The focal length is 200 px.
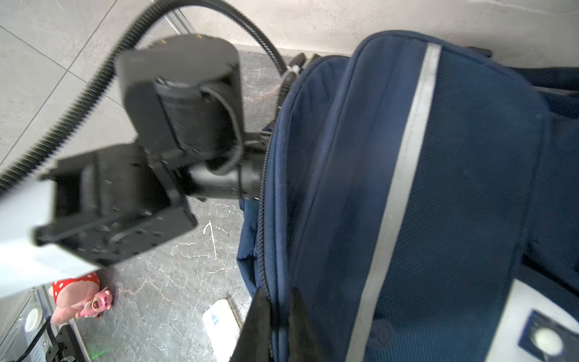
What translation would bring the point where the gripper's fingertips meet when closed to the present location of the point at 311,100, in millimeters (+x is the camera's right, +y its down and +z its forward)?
(22, -97, 33)

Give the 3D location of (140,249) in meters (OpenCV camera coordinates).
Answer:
(-0.099, 0.046, 0.145)

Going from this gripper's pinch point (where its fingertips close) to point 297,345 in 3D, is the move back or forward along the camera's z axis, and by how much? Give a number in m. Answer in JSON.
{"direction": "back", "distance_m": 0.034}

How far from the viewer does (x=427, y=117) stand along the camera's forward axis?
14.3 cm

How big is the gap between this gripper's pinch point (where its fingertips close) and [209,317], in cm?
29.9

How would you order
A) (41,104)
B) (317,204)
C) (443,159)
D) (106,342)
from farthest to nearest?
(41,104) → (106,342) → (443,159) → (317,204)

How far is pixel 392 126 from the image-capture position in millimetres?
138

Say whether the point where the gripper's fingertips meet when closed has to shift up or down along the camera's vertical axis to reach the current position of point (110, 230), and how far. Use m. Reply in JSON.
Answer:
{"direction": "up", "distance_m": 0.021}

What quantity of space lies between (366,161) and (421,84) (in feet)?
0.236

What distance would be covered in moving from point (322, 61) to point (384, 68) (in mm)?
45

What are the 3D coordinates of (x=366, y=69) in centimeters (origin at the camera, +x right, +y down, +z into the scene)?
(5.9, -7.1, 13.7)

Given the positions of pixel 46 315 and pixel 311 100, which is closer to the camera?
pixel 311 100

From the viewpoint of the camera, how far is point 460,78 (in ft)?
0.501

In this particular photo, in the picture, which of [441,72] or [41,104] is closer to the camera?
[441,72]

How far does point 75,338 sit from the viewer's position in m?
0.423

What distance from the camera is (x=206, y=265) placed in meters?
0.363

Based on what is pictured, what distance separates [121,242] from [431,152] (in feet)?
0.699

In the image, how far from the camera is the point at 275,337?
0.246ft

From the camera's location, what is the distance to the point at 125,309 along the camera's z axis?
15.77 inches

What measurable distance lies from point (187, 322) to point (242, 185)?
0.322 meters

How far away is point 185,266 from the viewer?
379 mm

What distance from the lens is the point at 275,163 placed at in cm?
9.5

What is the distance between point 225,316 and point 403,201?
1.020 ft

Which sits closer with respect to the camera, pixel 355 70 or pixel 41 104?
pixel 355 70

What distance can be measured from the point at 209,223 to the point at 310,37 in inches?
15.85

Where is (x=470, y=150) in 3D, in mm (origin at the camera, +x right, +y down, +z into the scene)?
(139, -21, 147)

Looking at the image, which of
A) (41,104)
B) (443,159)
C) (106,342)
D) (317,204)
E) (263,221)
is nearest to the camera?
(263,221)
